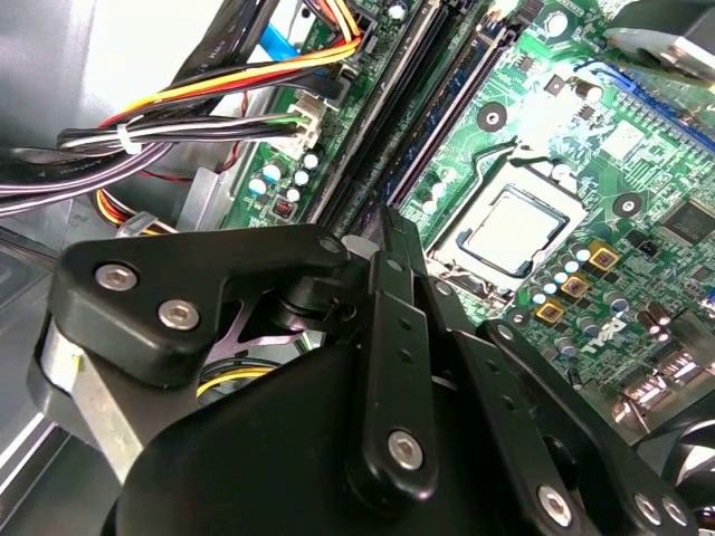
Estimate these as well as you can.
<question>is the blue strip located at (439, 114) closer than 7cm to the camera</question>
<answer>no</answer>
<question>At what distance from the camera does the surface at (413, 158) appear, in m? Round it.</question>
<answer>around 0.18m</answer>
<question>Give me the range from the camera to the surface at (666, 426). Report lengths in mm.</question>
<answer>around 195mm</answer>
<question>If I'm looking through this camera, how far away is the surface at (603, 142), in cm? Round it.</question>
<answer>around 18cm</answer>
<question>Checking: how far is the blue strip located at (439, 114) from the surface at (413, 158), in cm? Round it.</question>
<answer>around 2cm</answer>
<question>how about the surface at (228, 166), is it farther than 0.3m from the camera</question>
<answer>no</answer>
